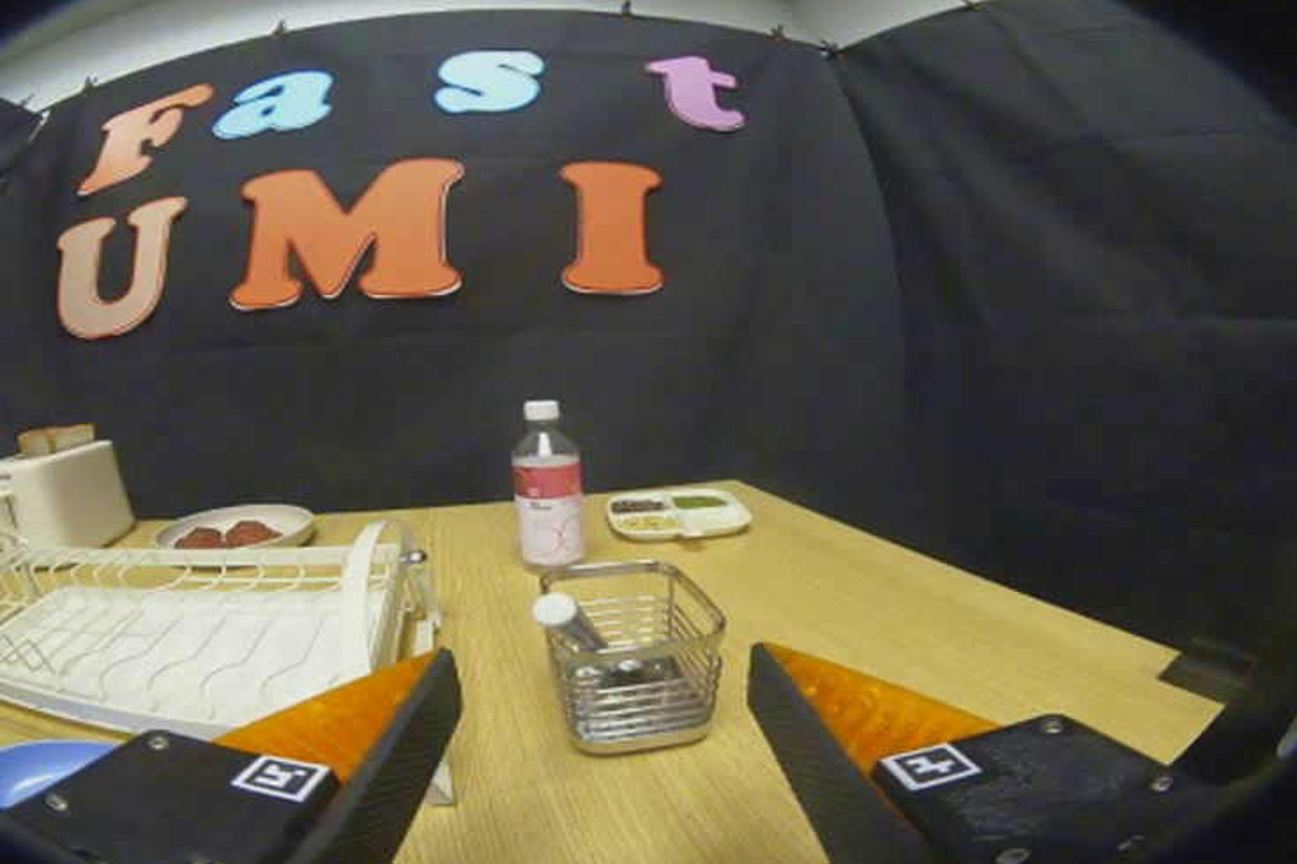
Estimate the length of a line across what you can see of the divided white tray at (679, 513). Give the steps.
Physical size ~ 16.8 cm
Opposite edges: (605, 517), (750, 511)
Size in the image = sqrt((750 - 605)**2 + (517 - 511)**2) = 145 px
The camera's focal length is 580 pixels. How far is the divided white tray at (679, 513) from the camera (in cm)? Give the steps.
Distance = focal length * physical size / size in the image = 580 * 16.8 / 145 = 67.2 cm
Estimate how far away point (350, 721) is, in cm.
10.1
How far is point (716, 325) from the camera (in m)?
0.854
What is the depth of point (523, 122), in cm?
75.0
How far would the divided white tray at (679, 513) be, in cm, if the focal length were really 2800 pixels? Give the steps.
Distance = focal length * physical size / size in the image = 2800 * 16.8 / 145 = 324.4 cm
